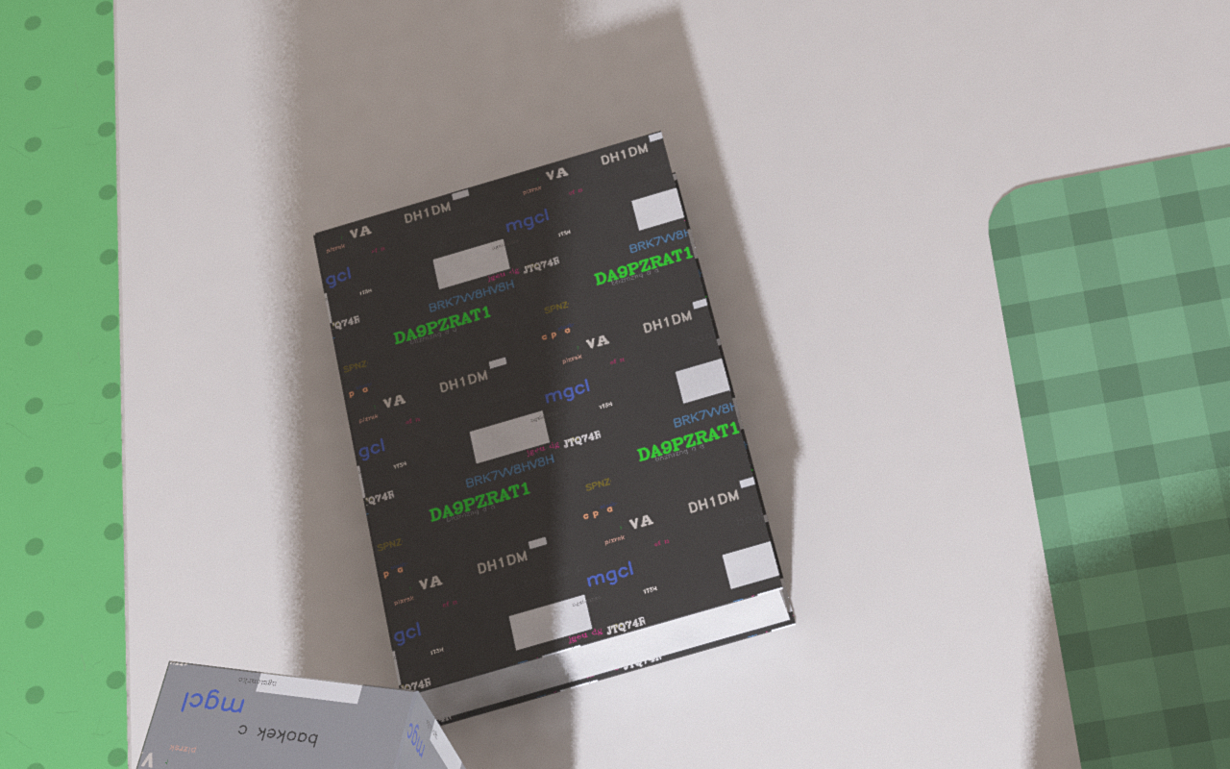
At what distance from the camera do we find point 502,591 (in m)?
1.077

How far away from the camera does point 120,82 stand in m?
1.253

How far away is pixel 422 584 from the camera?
1.084m

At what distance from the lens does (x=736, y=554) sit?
1066mm

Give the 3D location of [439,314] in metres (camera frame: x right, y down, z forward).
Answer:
(-0.060, -0.024, 1.136)

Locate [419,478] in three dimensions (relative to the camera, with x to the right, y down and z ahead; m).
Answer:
(-0.065, 0.031, 1.105)

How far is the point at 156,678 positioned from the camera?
3.673ft

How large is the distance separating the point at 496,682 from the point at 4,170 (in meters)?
1.222

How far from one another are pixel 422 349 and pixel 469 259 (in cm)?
3.8

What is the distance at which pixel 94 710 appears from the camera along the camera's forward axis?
1991 millimetres

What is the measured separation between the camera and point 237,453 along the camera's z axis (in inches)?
45.59

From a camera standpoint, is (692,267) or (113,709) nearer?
(692,267)

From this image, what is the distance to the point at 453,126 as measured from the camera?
1210mm

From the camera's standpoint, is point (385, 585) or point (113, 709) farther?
point (113, 709)

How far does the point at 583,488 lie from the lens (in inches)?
42.91

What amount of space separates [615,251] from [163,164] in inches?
7.70

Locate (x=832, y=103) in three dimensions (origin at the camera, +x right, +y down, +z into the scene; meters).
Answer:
(0.077, -0.100, 1.180)

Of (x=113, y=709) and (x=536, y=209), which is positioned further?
(x=113, y=709)

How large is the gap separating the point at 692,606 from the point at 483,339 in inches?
5.10

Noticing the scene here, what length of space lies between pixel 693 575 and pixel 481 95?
0.236 m

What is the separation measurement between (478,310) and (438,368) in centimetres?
2.5
